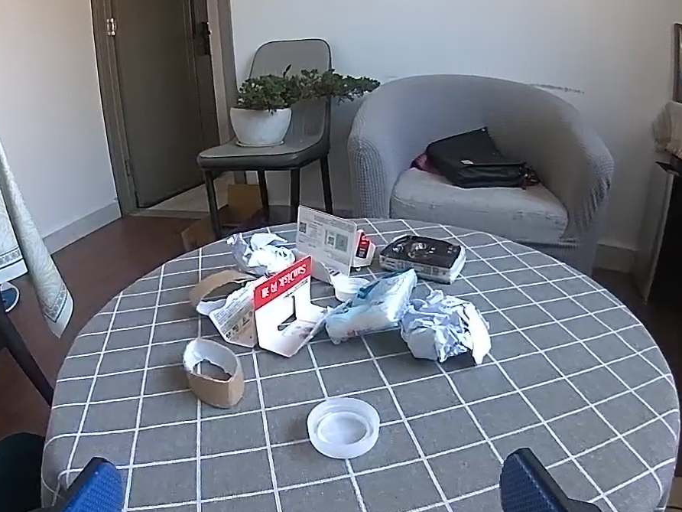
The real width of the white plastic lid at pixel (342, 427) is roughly 40 millimetres.
